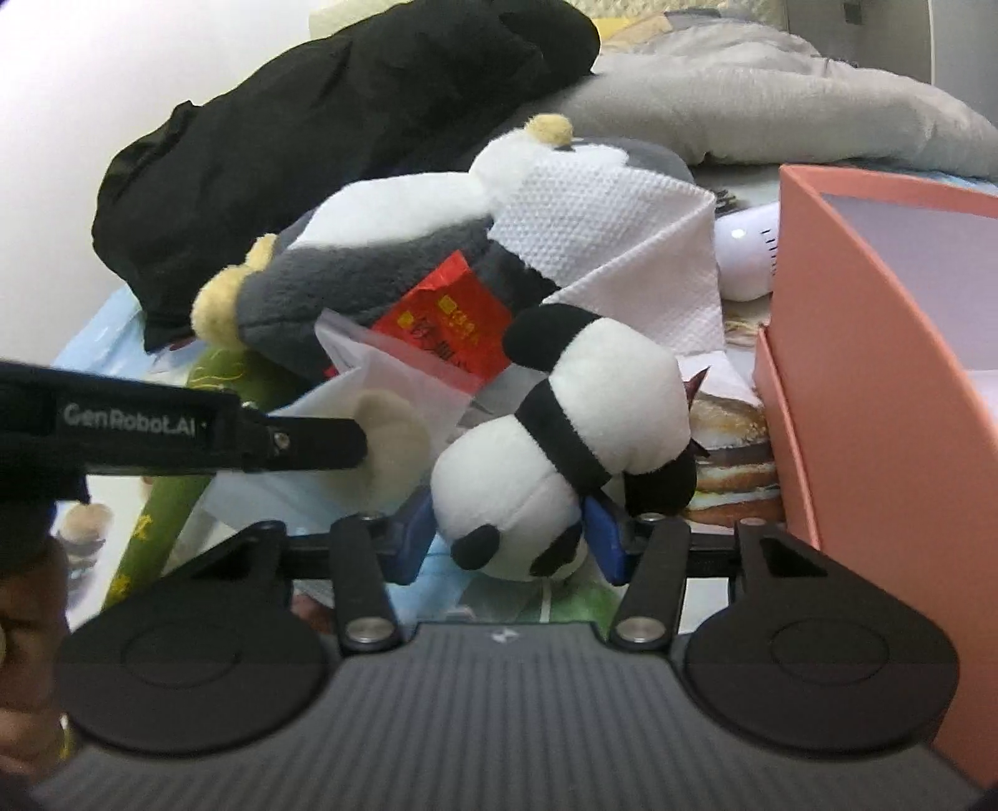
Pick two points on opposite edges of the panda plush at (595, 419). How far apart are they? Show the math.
Actual size ≈ 9.9 cm
Endpoints: (510, 579), (641, 334)
Size in the image = √((641 − 510)² + (579 − 334)²) = 278 px
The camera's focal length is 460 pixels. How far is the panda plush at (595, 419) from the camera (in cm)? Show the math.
Depth = focal length × actual size ÷ size in the image = 460 × 9.9 ÷ 278 = 16.4 cm
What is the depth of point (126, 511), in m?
0.245
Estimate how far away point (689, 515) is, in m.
0.183
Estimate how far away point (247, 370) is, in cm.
24.8
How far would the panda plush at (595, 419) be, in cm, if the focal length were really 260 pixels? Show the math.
Depth = focal length × actual size ÷ size in the image = 260 × 9.9 ÷ 278 = 9.3 cm
